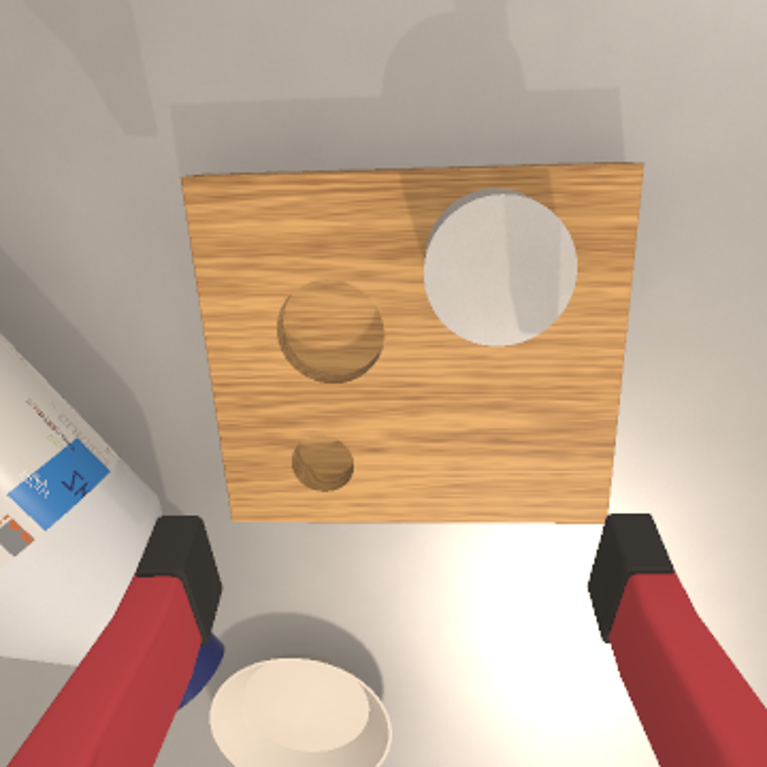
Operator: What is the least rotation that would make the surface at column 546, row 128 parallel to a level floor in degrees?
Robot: 0
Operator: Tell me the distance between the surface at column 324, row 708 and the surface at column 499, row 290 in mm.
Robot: 213
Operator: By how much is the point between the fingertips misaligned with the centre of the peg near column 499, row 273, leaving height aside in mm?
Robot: 56
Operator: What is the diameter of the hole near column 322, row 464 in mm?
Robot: 22
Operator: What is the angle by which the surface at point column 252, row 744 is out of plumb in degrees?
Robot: 41
